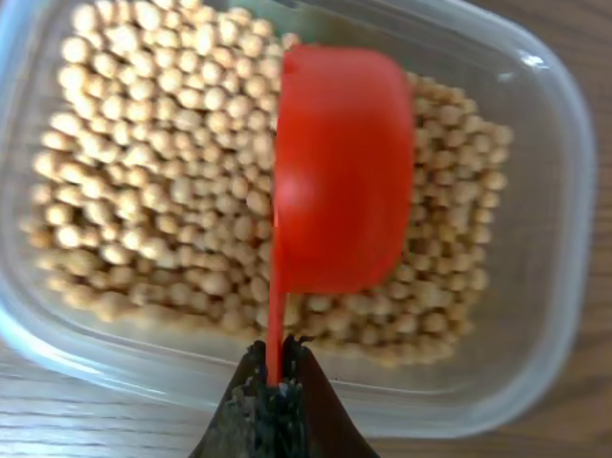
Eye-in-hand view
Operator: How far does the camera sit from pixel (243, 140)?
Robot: The camera's distance to pixel (243, 140) comes out to 13.4 centimetres.
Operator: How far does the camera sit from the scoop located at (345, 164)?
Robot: The camera's distance to the scoop located at (345, 164) comes out to 9.0 centimetres.
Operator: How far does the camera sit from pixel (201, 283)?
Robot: The camera's distance to pixel (201, 283) comes out to 12.8 centimetres.
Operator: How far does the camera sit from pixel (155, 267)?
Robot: The camera's distance to pixel (155, 267) comes out to 12.4 centimetres.
